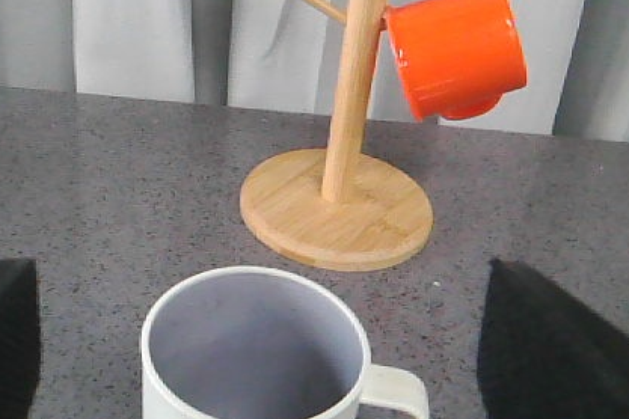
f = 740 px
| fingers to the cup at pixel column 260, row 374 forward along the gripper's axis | 168 mm |
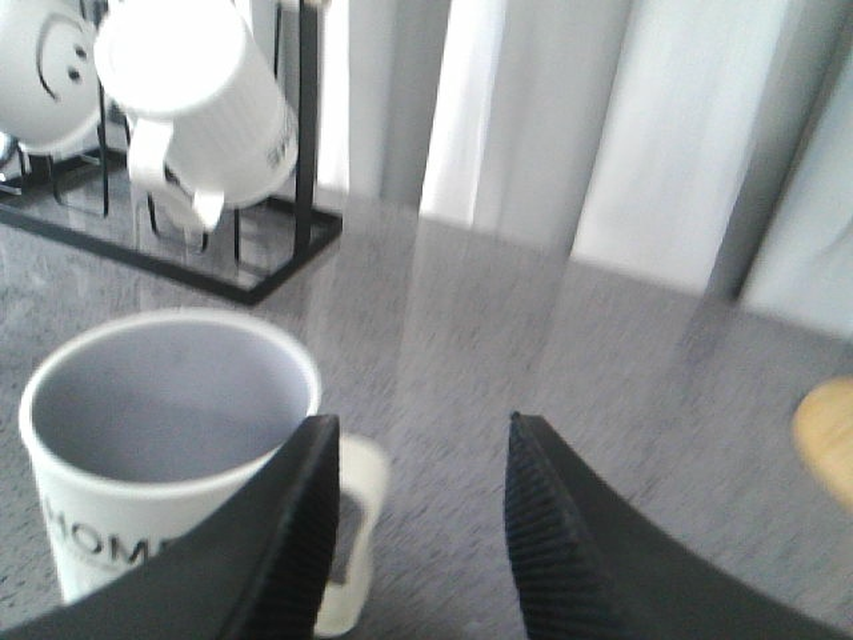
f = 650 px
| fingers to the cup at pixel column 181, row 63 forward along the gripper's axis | 248 mm |
